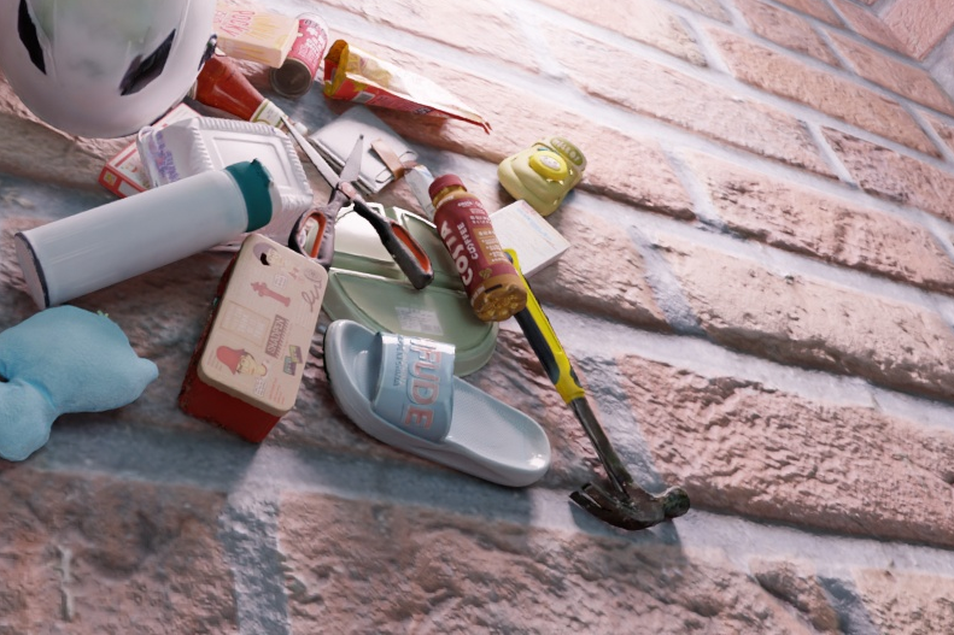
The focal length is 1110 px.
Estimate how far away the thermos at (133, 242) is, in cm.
93.7
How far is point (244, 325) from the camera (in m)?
0.913
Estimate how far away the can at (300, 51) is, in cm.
134.5
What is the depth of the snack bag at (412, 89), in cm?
137.9
